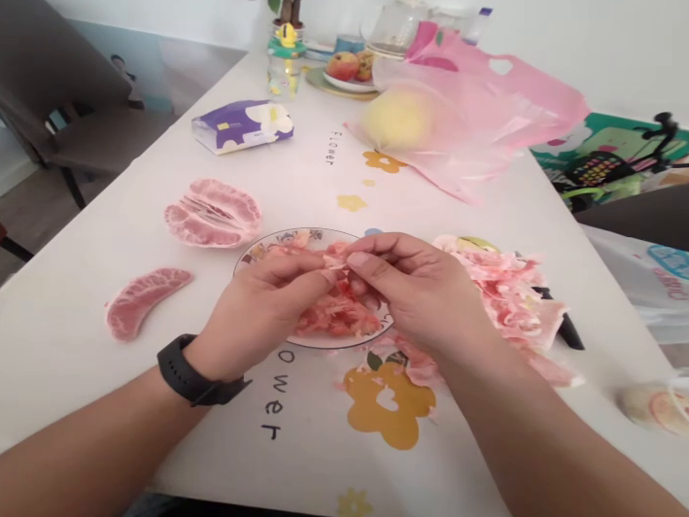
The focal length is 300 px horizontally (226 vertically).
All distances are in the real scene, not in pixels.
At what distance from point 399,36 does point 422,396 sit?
1158 millimetres

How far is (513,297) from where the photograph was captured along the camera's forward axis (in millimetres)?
377

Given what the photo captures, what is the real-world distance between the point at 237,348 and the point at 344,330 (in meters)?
0.154

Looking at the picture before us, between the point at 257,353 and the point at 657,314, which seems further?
the point at 657,314

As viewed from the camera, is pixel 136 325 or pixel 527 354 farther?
pixel 527 354

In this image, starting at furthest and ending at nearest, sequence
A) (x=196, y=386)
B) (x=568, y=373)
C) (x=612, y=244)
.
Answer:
(x=612, y=244) > (x=568, y=373) > (x=196, y=386)

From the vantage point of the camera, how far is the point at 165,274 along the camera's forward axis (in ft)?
1.063

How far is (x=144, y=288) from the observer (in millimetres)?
306

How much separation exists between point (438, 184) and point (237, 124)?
39.2 cm

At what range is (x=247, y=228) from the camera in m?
0.359

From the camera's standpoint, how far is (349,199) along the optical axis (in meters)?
0.510

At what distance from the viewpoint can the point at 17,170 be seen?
3.756ft

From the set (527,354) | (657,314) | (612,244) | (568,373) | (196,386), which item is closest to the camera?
(196,386)

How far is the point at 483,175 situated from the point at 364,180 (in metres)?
0.196

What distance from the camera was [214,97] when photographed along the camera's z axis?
2.120ft

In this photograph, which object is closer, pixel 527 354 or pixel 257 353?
pixel 257 353

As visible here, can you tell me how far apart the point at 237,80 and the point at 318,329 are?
837 millimetres

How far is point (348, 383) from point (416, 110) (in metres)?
0.540

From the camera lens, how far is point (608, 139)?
1.411 metres

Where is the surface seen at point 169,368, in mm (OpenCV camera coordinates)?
(-120, 100, 197)

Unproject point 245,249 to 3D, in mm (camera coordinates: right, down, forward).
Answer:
(-128, -15, 373)

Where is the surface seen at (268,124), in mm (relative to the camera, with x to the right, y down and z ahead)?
(-142, -333, 532)

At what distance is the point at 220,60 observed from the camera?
92.1cm
